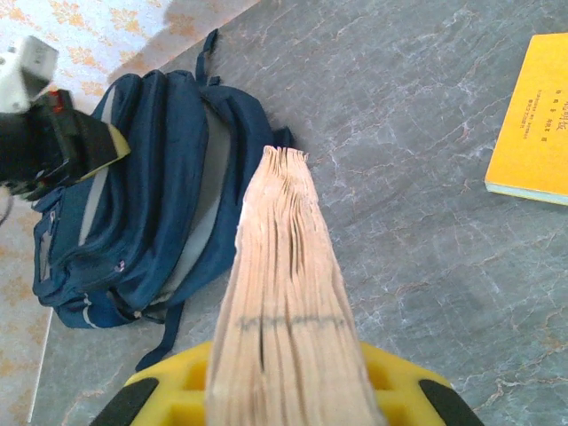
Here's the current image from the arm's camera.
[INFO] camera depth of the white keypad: not in the image
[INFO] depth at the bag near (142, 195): 13.8 inches
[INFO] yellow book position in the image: (537, 124)
